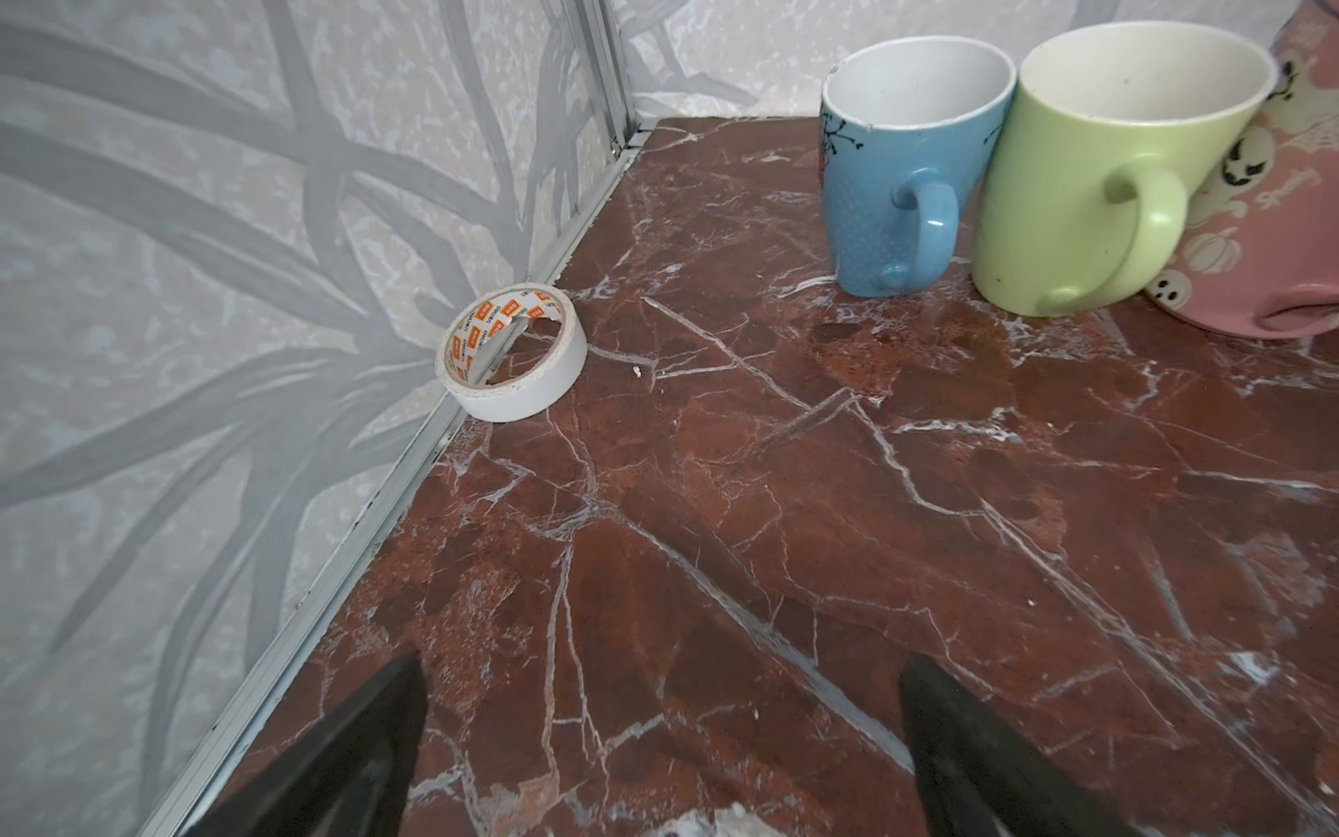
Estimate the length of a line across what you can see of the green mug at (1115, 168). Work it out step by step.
Actual size ≈ 7.7 cm
Edges: (1012, 104), (1187, 212)
Apparent size = √((1187 − 1012)² + (212 − 104)²) = 206 px
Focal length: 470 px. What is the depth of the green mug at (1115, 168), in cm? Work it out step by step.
Distance from the camera = focal length × actual size ÷ apparent size = 470 × 7.7 ÷ 206 = 17.6 cm
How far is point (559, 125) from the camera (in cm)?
45.1
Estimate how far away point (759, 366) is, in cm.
27.8
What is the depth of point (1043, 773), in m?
0.064
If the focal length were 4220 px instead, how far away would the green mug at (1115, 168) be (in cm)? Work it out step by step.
Distance from the camera = focal length × actual size ÷ apparent size = 4220 × 7.7 ÷ 206 = 157.7 cm
